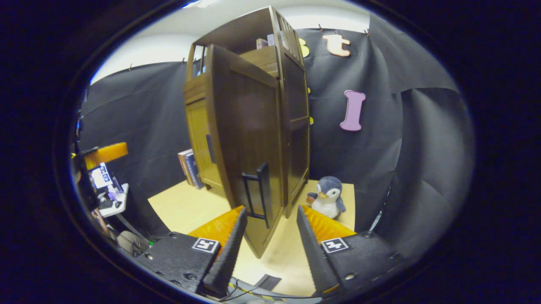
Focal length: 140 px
Operator: What's the spatial distance between the surface at x=364, y=164 and the surface at x=181, y=117?
Robot: The straight-line distance between the surface at x=364, y=164 and the surface at x=181, y=117 is 153.7 centimeters.
Operator: Distance of the surface at x=364, y=164 from the lens?
Robot: Measured from the camera, the surface at x=364, y=164 is 73.7 centimeters away.
Operator: From this vantage point, how far off is the surface at x=380, y=178?
Robot: In camera coordinates, the surface at x=380, y=178 has a depth of 70.5 centimeters.
Operator: What is the range offset of the surface at x=181, y=117 behind the surface at x=265, y=77?
Robot: Relative to the camera, the surface at x=181, y=117 is deeper than the surface at x=265, y=77 by 75.0 centimeters.
Operator: I need to know if the surface at x=295, y=141 is closer than 30 centimeters to the camera. True or false?
Robot: False
Operator: distance from camera to the surface at x=314, y=112?
Robot: The distance between the lens and the surface at x=314, y=112 is 77.1 centimeters.
Operator: depth from camera for the surface at x=310, y=95
Robot: Along the camera's viewing axis, the surface at x=310, y=95 is 74.5 centimeters out.
